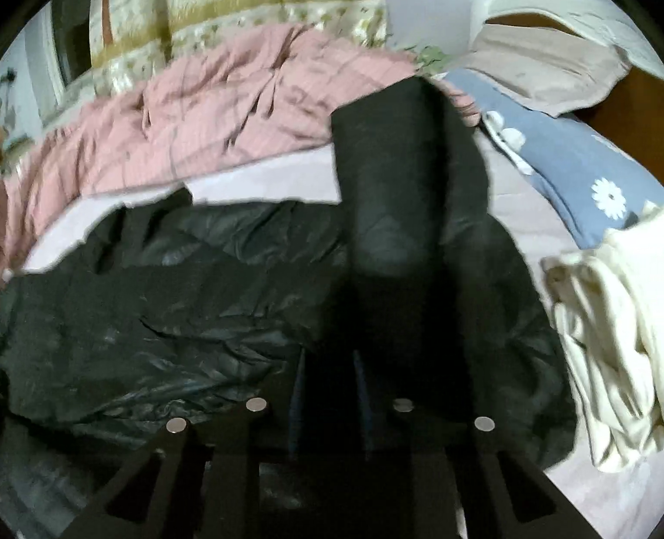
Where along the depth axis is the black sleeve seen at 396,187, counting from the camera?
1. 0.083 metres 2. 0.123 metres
2
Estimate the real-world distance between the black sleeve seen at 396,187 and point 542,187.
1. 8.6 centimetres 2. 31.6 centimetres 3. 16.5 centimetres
2
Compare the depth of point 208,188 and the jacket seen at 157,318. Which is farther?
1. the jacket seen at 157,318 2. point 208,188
2
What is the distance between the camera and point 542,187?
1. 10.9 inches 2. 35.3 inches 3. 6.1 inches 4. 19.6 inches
1
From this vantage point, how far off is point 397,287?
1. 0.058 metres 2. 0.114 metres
2
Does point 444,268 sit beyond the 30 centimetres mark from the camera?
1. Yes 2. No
2
